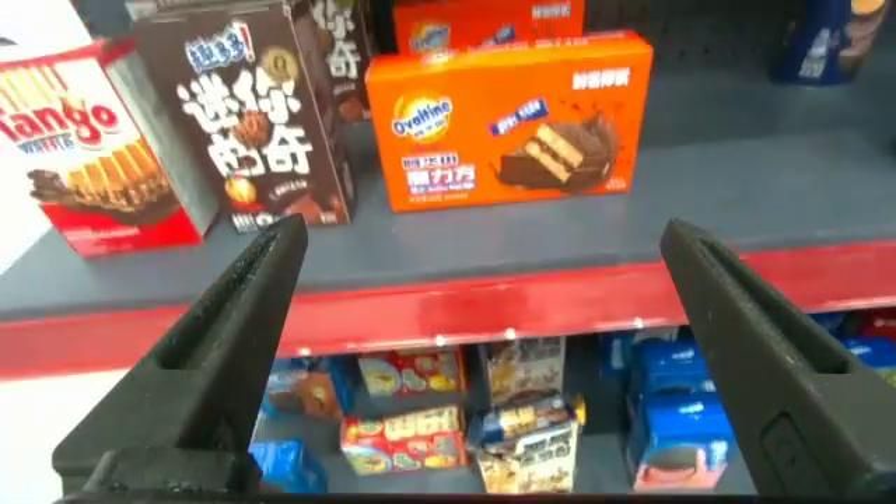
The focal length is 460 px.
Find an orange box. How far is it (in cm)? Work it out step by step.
Pixel: (508, 119)
Edges: (376, 136), (642, 109)
Apparent size = sqrt((642 - 376)^2 + (136 - 109)^2) = 267 px
Real size ≈ 17.1 cm
Depth = focal length * real size / apparent size = 460 * 17.1 / 267 = 29.5 cm
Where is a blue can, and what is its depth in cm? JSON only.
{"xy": [829, 39], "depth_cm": 39.8}
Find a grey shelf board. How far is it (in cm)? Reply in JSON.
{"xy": [766, 163], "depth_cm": 34.9}
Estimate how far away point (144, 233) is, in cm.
33.4
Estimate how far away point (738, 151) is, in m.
0.364
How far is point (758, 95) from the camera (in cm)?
43.3
